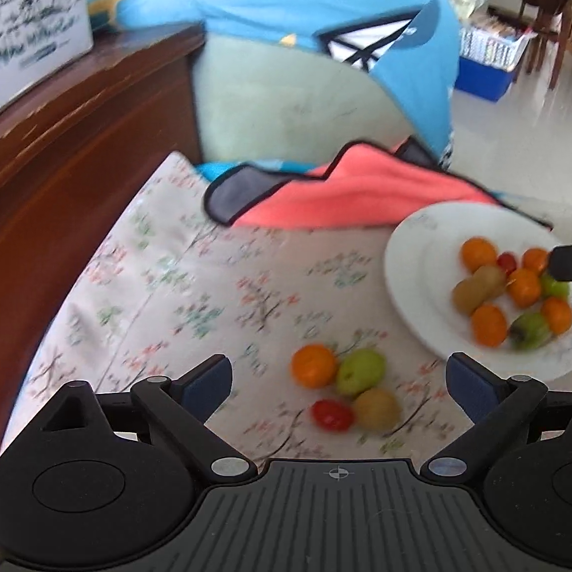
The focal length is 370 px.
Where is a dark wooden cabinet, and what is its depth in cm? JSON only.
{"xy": [65, 184], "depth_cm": 22.5}
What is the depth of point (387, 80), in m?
0.360
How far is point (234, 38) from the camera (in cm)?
35.1
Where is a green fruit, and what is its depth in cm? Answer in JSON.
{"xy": [360, 371], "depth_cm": 22.8}
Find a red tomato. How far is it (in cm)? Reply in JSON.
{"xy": [333, 415], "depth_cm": 21.5}
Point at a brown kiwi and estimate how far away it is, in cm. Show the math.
Location: (376, 408)
Endpoints: (354, 417), (400, 405)
Size in the image = √((400 − 354)² + (417 − 405)²) = 48 px
Actual size ≈ 2.9 cm
Depth = focal length × actual size ÷ size in the image = 370 × 2.9 ÷ 48 = 22.4 cm
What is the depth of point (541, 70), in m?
2.191
